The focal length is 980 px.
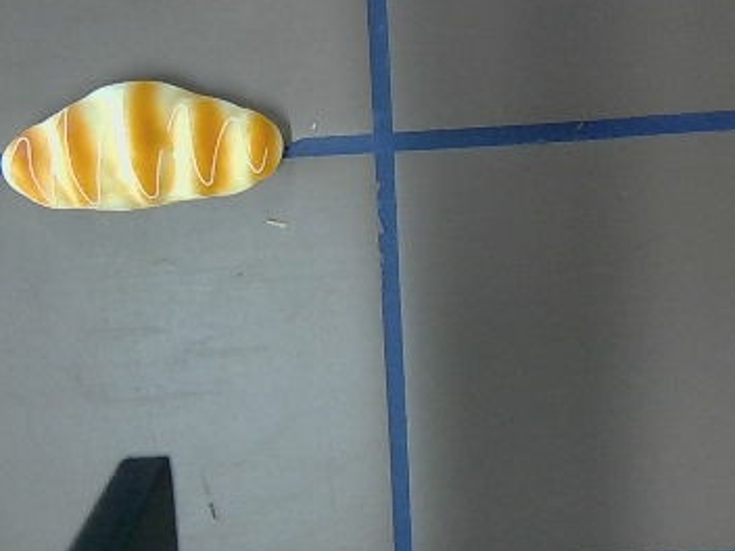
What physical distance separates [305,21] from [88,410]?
235 mm

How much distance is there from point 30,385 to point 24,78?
16.1cm

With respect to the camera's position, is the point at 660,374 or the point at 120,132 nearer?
the point at 120,132

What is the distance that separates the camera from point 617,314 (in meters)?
0.510

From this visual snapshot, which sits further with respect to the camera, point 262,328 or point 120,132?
point 262,328

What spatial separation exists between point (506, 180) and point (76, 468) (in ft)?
0.910

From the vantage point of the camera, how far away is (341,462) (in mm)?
532

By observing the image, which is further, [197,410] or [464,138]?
[197,410]

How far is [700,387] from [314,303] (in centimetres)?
21.0

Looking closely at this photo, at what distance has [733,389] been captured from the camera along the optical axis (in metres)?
0.517

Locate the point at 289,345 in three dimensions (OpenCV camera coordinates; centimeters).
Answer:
(-4.1, 3.7, 51.9)

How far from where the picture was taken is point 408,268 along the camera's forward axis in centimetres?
50.8

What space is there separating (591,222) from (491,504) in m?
0.163

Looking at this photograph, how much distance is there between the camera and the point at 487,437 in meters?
0.526

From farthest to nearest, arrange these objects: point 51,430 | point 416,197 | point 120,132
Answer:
point 51,430, point 416,197, point 120,132

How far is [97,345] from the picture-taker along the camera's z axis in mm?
522

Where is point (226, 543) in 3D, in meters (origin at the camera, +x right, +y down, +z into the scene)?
(-0.077, 0.147, 0.544)

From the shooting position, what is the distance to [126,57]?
1.606 feet

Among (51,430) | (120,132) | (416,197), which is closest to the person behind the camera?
(120,132)

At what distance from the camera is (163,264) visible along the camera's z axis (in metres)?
0.512

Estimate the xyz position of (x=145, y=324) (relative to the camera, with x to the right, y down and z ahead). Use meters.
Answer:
(-0.117, 0.026, 0.519)

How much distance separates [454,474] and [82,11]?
1.011 feet

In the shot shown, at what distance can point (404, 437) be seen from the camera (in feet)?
1.732
